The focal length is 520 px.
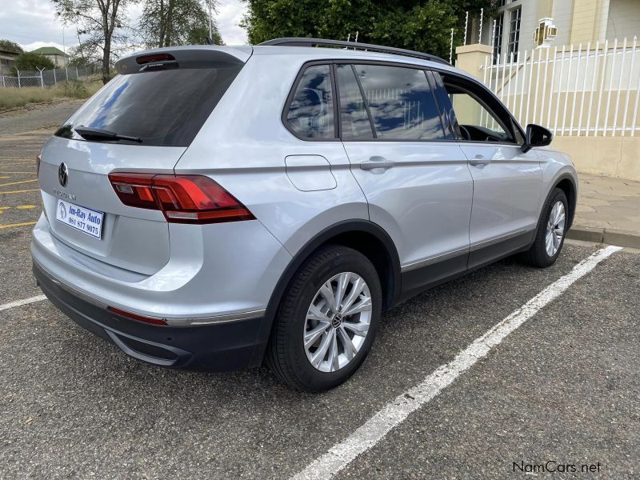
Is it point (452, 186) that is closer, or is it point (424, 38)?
point (452, 186)

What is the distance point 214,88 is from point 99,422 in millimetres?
1636

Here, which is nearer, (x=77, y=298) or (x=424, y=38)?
(x=77, y=298)

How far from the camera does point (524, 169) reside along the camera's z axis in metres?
4.01

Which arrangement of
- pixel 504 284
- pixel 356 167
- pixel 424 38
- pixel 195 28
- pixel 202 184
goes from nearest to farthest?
pixel 202 184 < pixel 356 167 < pixel 504 284 < pixel 424 38 < pixel 195 28

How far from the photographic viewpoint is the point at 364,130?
9.20 ft

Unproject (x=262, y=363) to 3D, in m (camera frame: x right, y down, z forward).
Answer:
(-0.27, 0.58, 2.47)

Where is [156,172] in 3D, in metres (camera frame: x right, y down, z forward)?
(-0.66, -0.27, 2.09)

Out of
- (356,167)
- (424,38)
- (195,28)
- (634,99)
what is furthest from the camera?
(195,28)

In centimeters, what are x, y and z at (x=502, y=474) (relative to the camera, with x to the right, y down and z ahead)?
(75, 97, 215)

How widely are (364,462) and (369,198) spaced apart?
1239mm

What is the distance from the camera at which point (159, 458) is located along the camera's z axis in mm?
2227

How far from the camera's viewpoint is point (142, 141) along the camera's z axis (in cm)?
226

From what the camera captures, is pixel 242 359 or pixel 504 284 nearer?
pixel 242 359

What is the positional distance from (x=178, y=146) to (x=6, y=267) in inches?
129

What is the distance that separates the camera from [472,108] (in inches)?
170

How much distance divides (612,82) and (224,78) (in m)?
8.66

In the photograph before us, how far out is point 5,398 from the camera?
2627 millimetres

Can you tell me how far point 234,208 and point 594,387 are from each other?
7.00 feet

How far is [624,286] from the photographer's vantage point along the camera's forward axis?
429cm

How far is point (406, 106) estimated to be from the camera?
3.11m

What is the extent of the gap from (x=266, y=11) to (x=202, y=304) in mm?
15719

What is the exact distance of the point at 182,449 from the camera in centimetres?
229
